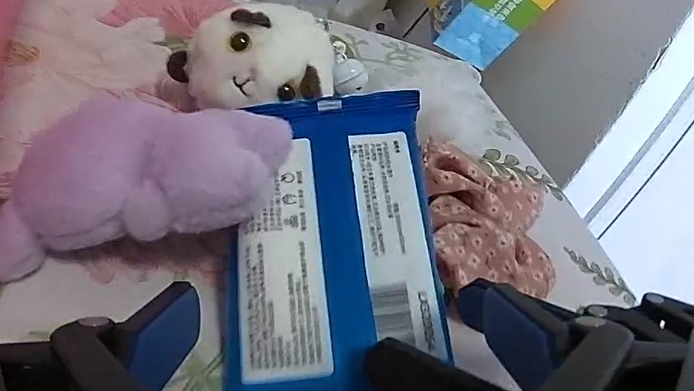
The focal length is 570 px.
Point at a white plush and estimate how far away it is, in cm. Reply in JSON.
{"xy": [254, 53], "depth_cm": 24.9}
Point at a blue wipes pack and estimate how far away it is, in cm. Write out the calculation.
Location: (330, 252)
Edge pixels: (223, 278), (433, 255)
Apparent size = √((433 - 223)² + (278 - 255)²) = 211 px
True size ≈ 7.1 cm
Depth = focal length × true size / apparent size = 570 × 7.1 / 211 = 19.2 cm
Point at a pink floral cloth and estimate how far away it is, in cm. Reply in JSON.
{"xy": [483, 222], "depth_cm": 25.3}
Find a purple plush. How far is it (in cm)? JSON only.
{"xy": [147, 184], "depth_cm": 16.9}
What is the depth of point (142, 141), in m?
0.174
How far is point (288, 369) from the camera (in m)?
0.166
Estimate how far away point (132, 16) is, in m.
0.339
